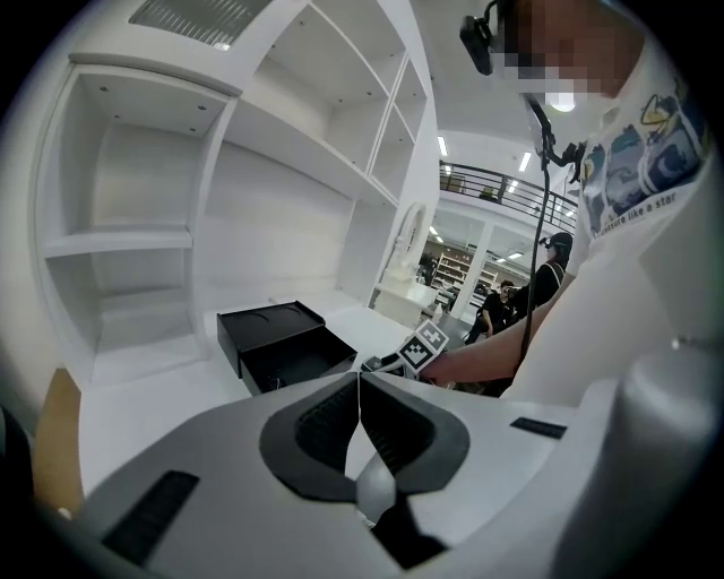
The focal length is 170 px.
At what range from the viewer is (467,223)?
12.578ft

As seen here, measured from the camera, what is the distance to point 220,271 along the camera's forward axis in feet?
1.477

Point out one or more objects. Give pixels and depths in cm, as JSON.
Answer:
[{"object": "open black box", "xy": [276, 345], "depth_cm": 34.4}]

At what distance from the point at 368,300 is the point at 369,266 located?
172mm

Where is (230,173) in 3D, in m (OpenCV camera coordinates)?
(-0.365, -0.332, 0.362)

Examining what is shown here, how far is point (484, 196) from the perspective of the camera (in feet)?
10.640

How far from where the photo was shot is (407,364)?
0.326 meters

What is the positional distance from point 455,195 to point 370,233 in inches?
158.80

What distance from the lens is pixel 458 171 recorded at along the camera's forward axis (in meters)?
3.418

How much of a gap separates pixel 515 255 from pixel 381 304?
503.7 centimetres

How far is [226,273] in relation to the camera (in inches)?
18.50

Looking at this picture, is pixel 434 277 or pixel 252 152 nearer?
pixel 252 152

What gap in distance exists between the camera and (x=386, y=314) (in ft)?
4.685

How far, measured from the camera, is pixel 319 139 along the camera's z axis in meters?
0.302

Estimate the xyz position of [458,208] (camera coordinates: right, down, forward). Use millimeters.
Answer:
(2429, -1973, 3573)

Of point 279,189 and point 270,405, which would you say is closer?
point 270,405

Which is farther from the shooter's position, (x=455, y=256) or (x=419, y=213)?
(x=455, y=256)

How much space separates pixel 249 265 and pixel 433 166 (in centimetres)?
204.8
